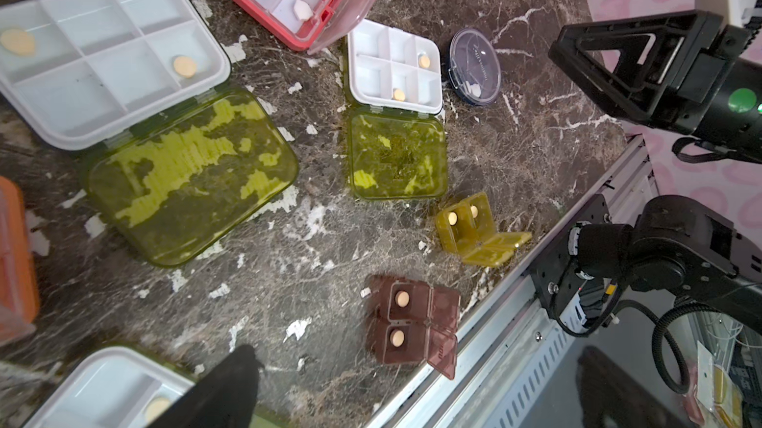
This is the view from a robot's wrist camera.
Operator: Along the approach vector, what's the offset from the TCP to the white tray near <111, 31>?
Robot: 12.3 cm
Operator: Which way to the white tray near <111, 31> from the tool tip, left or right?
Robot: Left
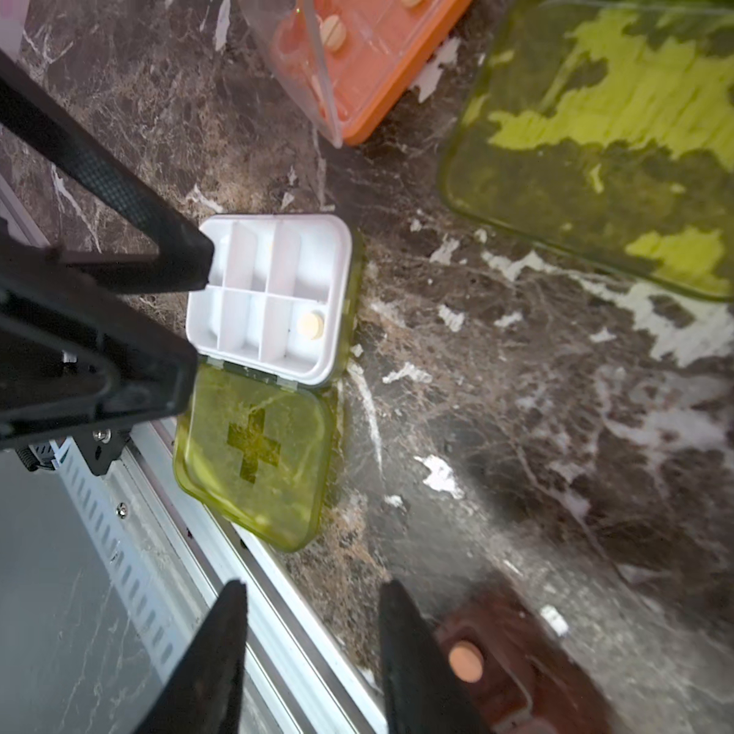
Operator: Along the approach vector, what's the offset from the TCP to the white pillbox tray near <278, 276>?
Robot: 11.4 cm
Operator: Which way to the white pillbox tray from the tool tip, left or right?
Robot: Left
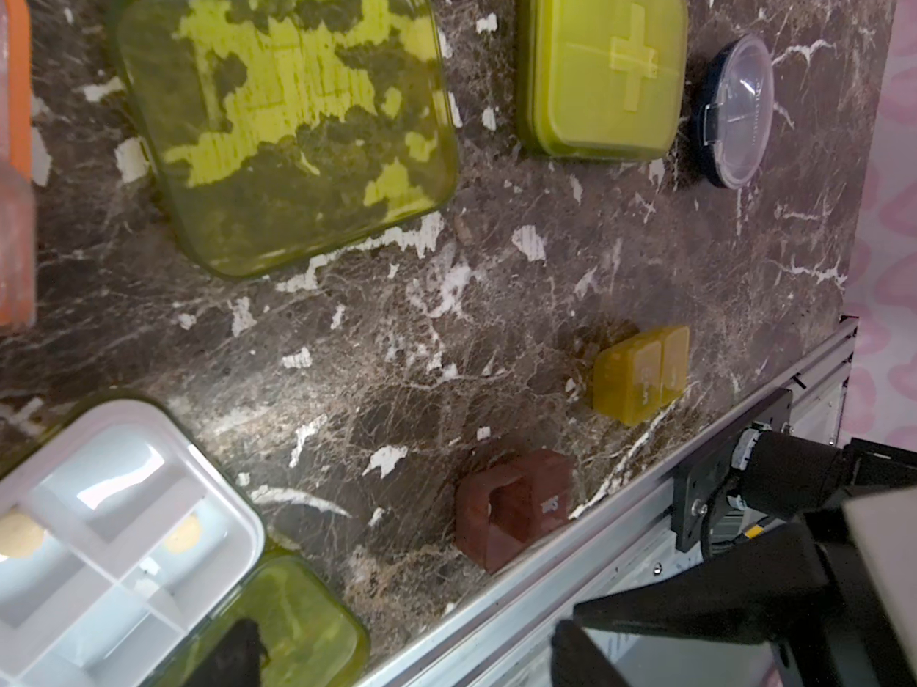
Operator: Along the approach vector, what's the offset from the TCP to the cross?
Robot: 17.7 cm
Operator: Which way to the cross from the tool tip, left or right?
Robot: Right
